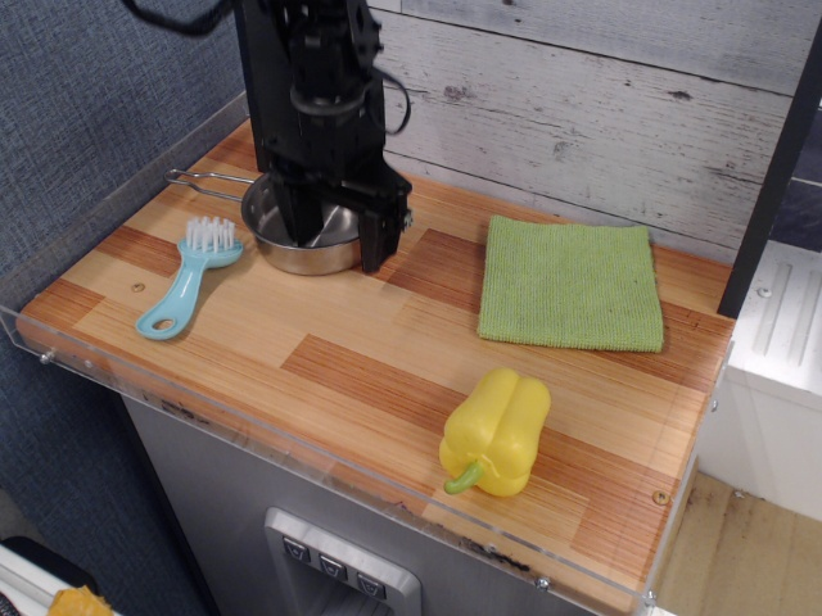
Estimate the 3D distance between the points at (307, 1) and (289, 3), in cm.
1.4
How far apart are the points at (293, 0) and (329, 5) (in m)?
0.02
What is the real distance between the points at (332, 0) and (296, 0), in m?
0.02
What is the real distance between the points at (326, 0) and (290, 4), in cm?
2.9
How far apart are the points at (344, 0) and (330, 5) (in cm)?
1.4
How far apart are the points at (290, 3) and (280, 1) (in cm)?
0.5
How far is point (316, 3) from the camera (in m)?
0.37
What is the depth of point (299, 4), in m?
0.38
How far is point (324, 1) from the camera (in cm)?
36.2
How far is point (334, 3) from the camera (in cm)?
36.9
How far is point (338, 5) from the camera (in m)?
0.38
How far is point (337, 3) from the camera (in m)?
0.37
